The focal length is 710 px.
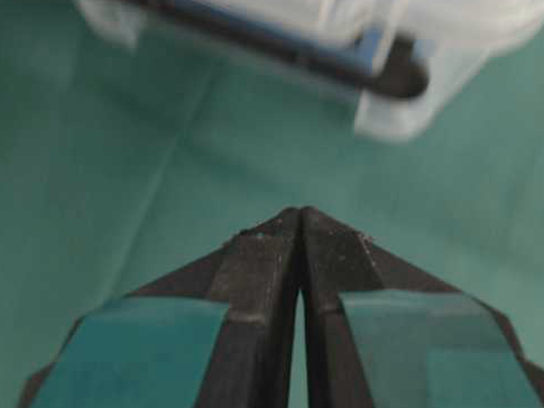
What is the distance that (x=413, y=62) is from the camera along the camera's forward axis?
261 millimetres

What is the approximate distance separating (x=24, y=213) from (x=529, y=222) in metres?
0.258

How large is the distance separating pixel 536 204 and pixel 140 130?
20.9 cm

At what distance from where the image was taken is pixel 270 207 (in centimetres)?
36.4

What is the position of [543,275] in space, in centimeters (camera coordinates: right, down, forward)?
(13.9, 3.6, 36.2)

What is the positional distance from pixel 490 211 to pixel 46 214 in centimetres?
22.6

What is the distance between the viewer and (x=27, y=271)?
35.6cm

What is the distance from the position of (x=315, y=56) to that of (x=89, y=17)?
0.516 ft

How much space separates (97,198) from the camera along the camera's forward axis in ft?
1.189

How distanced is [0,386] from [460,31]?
270mm

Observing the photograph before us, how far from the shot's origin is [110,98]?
371 millimetres

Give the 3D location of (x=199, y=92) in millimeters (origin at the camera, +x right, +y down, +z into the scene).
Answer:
(-38, -58, 373)

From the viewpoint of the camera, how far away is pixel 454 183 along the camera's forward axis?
14.51 inches

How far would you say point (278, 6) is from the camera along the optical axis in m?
0.219

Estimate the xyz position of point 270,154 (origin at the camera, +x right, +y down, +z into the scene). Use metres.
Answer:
(-0.001, -0.026, 0.369)

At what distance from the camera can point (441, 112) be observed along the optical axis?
0.375 m

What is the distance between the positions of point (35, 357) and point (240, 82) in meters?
0.172

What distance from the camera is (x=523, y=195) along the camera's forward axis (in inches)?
14.51
